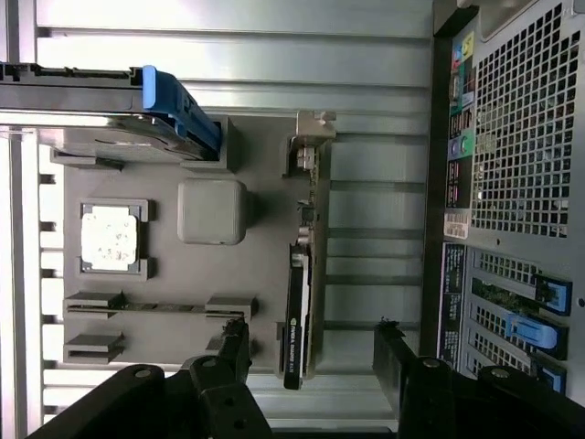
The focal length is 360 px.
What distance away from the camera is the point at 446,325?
29.1 centimetres

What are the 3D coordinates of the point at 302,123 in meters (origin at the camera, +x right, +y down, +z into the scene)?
(0.005, -0.048, 0.174)

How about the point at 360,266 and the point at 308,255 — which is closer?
the point at 308,255

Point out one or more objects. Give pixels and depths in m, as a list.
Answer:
- grey parts tray [260,266]: 0.300 m
- gpu [300,283]: 0.223 m

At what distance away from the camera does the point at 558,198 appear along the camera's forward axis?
0.545 ft

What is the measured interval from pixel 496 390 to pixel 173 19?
1.071 feet

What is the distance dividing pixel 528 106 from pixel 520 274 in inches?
3.67

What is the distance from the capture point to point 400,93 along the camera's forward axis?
296mm

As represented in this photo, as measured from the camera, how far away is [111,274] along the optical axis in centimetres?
28.6

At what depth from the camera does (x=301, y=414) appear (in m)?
0.314

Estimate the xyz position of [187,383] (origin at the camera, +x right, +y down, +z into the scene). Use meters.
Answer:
(-0.028, 0.044, 0.098)

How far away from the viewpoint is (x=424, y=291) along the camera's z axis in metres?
0.290

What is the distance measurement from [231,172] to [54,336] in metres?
0.213

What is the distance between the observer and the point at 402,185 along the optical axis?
30.1cm

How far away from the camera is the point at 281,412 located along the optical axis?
314mm

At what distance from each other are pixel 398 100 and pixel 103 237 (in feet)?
0.861

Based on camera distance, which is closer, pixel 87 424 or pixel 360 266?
pixel 87 424

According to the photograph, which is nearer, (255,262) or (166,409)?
(166,409)
